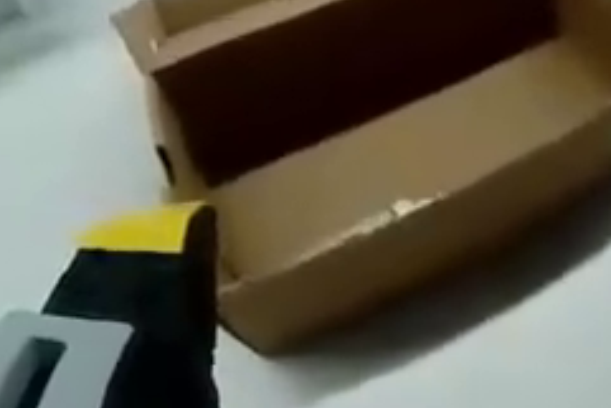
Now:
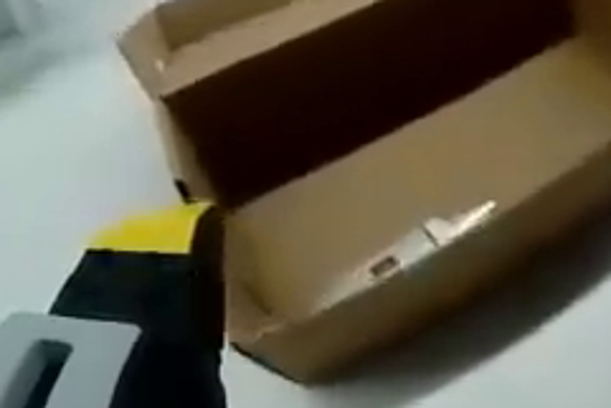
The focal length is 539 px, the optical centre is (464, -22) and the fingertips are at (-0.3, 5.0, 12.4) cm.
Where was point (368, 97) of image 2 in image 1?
[352, 83]
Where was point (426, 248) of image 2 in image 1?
[384, 223]
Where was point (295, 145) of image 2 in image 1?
[281, 126]
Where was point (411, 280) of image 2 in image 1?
[372, 255]
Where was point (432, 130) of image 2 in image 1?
[413, 117]
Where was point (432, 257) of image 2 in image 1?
[390, 232]
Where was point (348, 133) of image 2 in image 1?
[334, 117]
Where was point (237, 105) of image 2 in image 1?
[226, 84]
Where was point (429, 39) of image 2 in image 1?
[413, 30]
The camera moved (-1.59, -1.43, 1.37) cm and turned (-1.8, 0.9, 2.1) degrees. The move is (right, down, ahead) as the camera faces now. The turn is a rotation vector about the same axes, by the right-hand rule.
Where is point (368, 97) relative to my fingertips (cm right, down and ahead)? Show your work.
Same point in image 1: (352, 83)
Lens distortion: small
Without the rotation = (352, 83) rotated by (1.8, -0.9, -2.1) degrees = (347, 70)
Parallax in y = 70 - 97 = -27 px
Pixels from centre = 70 - (-22) = 92 px
Depth = (focal length × move down - pixels from centre × move ahead) / parallax = (539 × (-1.43) - 92 × 1.37) / (-27) = (-770.77 - 126.04) / (-27) = -896.81 / (-27) = 33.2 cm
Right of the camera ≈ -6.0 cm
Down from the camera ≈ 7.6 cm
Offset = (right, down, depth) - fingertips = (-6.0, 7.6, 33.2) - (-0.3, 5.0, 12.4) = (-5.7, 2.6, 20.8) cm
If I closed now, would that point be between the fingertips? no
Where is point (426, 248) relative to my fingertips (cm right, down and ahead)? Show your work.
Same point in image 1: (384, 223)
Lens distortion: too large to triangulate
Depth ≈ 26.4 cm
Right of the camera ≈ -2.0 cm
Down from the camera ≈ 14.6 cm
Offset = (right, down, depth) - fingertips = (-2.0, 14.6, 26.4) - (-0.3, 5.0, 12.4) = (-1.7, 9.6, 14.0) cm
If I closed now, would that point be between the fingertips? no
